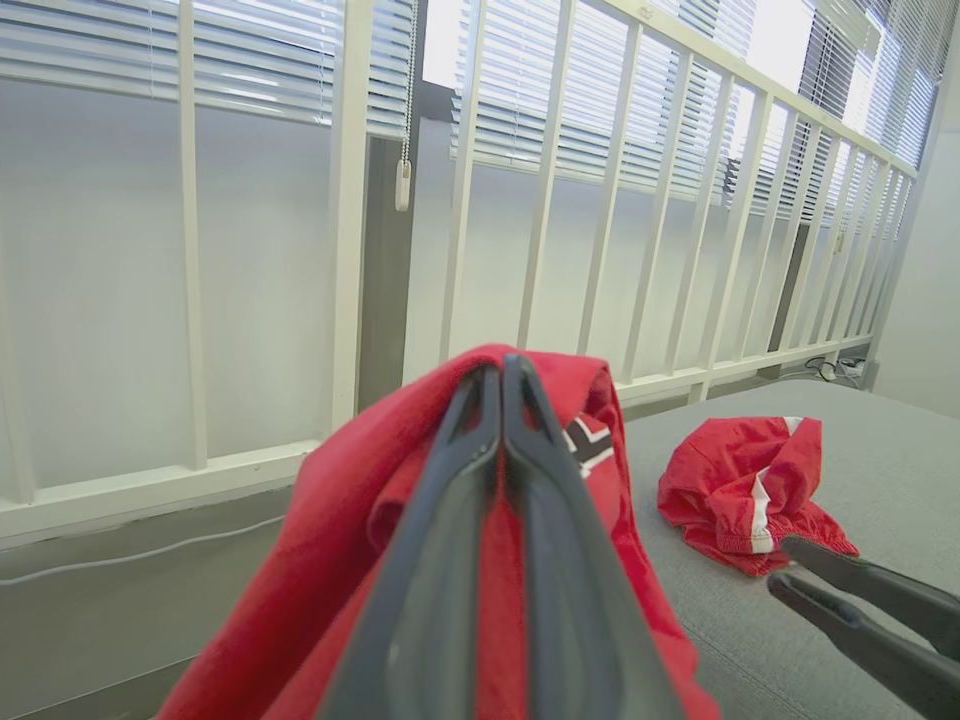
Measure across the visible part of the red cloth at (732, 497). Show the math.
Actual span ≈ 15.7 cm
Edges: (661, 513), (820, 478)
Apparent span = √((820 - 661)² + (513 - 478)²) = 163 px
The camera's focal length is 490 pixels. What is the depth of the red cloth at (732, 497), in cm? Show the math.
Distance from the camera = focal length · actual span / apparent span = 490 · 15.7 / 163 = 47.2 cm
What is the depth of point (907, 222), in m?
2.19
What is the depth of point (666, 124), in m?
1.17
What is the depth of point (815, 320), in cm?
212.7
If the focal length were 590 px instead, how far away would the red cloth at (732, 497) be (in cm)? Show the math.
Distance from the camera = focal length · actual span / apparent span = 590 · 15.7 / 163 = 56.8 cm
